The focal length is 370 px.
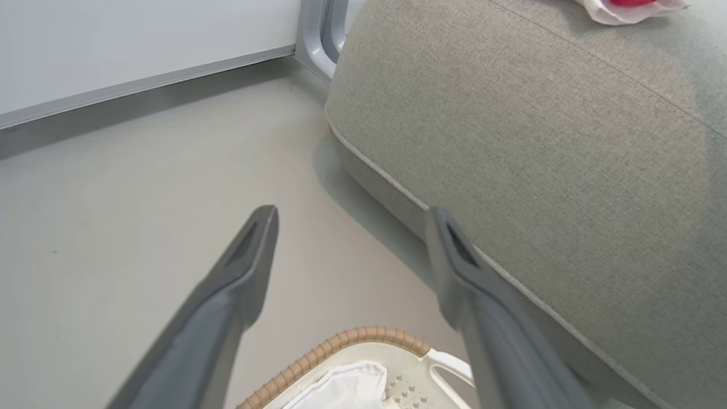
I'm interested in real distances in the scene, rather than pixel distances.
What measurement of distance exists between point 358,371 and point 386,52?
0.311 m

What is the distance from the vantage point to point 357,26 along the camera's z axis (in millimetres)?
415

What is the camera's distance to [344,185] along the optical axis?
0.590 meters

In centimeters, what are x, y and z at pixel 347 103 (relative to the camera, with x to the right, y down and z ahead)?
(-1.9, -12.5, 44.7)

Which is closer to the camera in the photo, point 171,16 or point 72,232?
point 72,232

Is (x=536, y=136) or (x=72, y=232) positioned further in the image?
(x=72, y=232)

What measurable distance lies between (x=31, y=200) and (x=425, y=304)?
0.518 metres

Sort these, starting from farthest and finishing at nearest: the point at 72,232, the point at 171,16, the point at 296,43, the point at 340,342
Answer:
the point at 296,43 → the point at 171,16 → the point at 72,232 → the point at 340,342

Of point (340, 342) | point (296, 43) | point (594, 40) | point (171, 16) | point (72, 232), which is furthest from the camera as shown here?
point (296, 43)

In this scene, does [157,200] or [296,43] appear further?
[296,43]

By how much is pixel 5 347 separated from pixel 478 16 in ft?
1.792

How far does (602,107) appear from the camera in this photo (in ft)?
0.983

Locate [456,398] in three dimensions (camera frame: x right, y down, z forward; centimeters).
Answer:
(7.3, 15.2, 29.2)

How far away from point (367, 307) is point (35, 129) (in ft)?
1.752

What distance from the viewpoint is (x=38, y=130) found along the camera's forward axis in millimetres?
483

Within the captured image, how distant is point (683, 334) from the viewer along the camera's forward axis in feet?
1.054

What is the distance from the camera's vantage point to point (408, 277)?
515 mm

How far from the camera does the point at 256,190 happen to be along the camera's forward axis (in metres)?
0.533

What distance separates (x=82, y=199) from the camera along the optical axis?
0.440 meters

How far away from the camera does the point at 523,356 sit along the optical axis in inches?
2.72

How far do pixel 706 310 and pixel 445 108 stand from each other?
276 millimetres

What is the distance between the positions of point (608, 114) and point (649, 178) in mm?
59

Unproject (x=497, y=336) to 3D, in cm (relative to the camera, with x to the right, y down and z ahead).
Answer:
(2.7, 2.6, 7.4)
